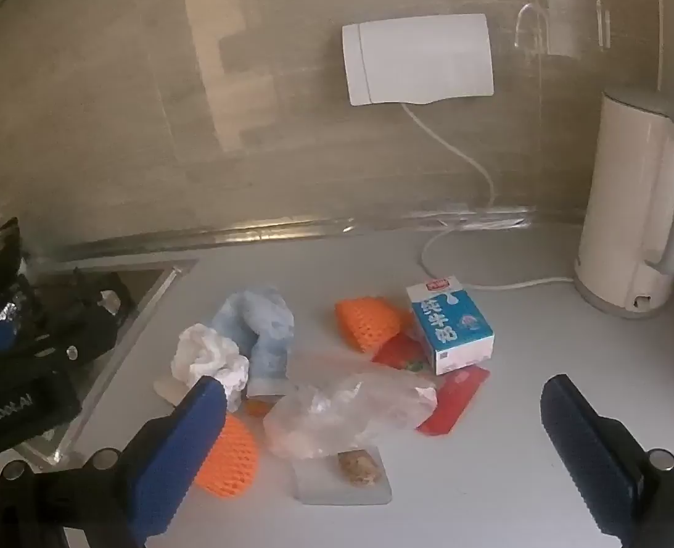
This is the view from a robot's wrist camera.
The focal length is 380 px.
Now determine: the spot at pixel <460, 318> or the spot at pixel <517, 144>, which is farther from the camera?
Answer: spot at pixel <517, 144>
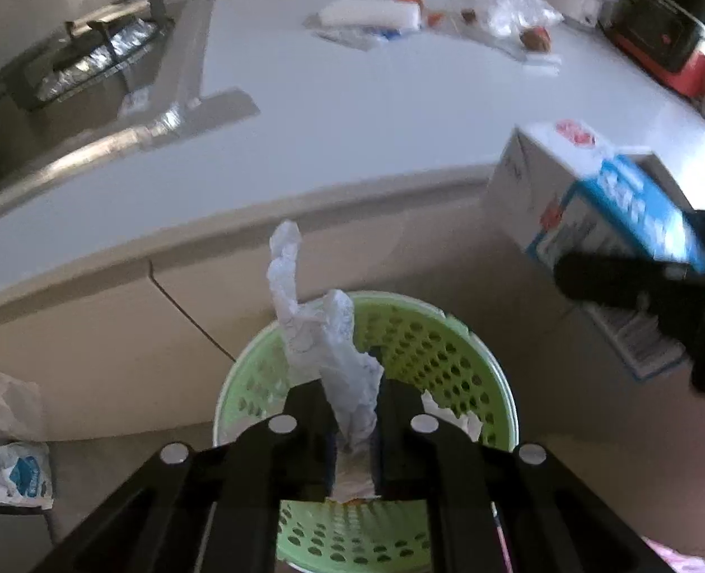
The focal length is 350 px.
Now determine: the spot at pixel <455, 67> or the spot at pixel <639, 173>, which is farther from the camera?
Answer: spot at pixel <455, 67>
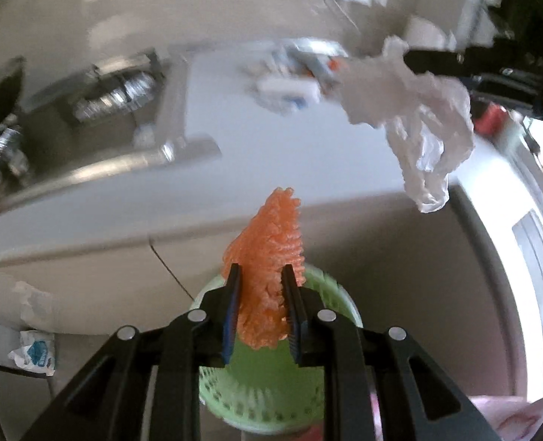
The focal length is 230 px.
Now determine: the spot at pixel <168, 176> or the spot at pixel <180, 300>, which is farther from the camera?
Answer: spot at pixel <180, 300>
